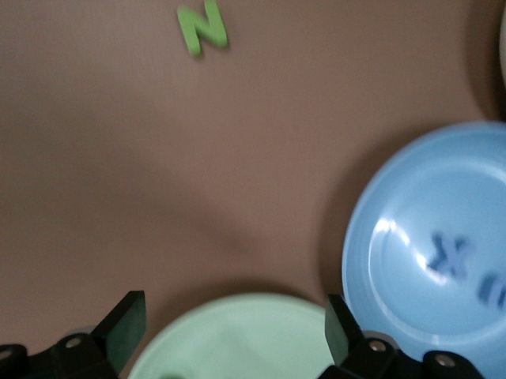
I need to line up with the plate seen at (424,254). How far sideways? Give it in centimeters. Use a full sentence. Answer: The side offset from the fingertips to the plate seen at (424,254) works out to 14.1 centimeters right.
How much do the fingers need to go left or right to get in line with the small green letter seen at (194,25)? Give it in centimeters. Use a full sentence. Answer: With respect to the gripper tips, the lateral displacement of the small green letter seen at (194,25) is 3.3 centimeters left.
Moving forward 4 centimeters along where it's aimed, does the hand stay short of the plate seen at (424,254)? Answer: Yep
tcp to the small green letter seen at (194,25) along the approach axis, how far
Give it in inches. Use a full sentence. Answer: Measured along the approach axis, the fingertips are short of the small green letter seen at (194,25) by 2.7 inches.
